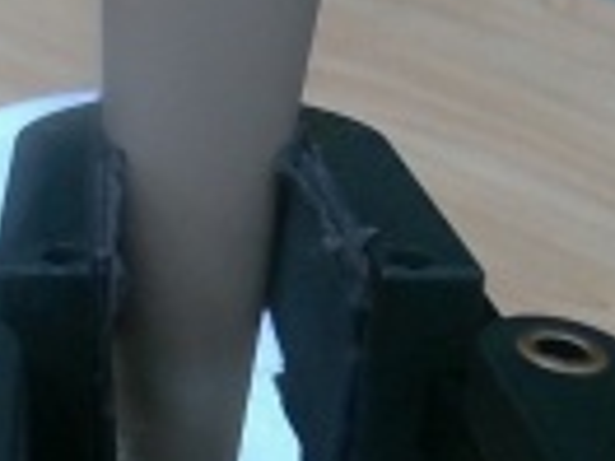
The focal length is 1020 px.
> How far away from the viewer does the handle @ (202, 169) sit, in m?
0.088 m.
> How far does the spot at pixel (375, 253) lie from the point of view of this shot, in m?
0.079 m.
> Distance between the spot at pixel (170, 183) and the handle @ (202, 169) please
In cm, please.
0.3 cm.
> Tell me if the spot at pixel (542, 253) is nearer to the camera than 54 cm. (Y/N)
Y.
